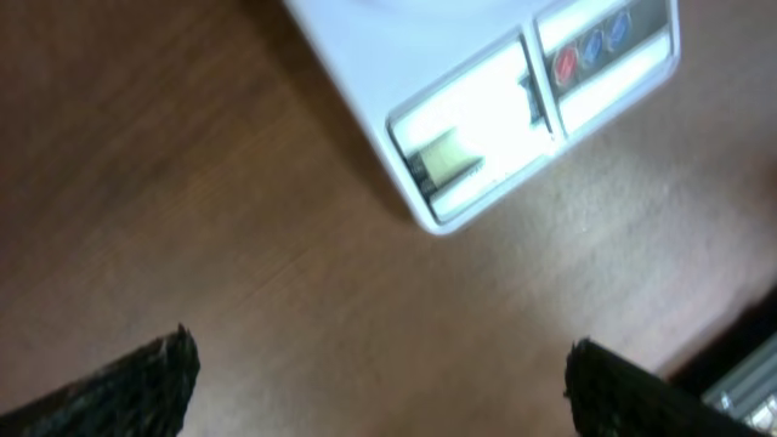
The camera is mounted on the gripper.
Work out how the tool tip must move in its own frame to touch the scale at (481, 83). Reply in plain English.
Measured from the fingertips in the gripper frame, the scale lies 0.038 metres right, 0.052 metres up and 0.097 metres forward.
